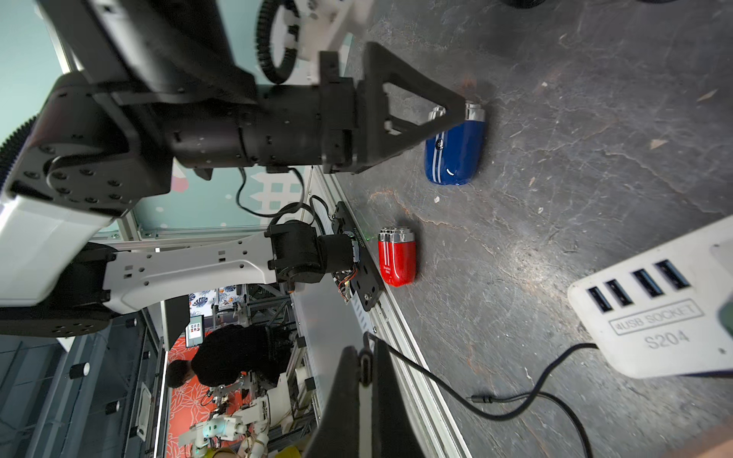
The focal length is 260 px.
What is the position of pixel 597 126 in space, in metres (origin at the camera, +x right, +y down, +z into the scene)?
(0.152, -0.057, 0.164)

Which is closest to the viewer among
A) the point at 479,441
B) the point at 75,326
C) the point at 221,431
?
the point at 479,441

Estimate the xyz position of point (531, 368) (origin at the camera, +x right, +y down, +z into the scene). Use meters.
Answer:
(0.137, 0.109, 0.205)

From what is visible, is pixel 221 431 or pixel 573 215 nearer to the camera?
pixel 573 215

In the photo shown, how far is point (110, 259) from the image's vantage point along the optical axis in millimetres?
322

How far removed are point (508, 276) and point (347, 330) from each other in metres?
0.379

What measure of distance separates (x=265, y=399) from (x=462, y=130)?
3.647 ft

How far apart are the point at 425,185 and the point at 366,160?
15.6cm

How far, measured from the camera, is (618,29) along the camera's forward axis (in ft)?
0.506

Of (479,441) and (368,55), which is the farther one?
(479,441)

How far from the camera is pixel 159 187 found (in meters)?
0.181

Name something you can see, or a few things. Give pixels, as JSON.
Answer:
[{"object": "white four-port USB socket block", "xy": [666, 317]}, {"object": "thin black cable", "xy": [365, 367]}]

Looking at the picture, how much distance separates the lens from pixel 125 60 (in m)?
0.136

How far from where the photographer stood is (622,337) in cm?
13.4

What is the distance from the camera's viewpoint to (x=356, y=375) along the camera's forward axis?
0.081 m

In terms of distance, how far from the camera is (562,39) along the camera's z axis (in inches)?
7.06

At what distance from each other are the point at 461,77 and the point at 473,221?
0.136 meters

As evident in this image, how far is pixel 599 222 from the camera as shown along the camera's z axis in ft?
0.539
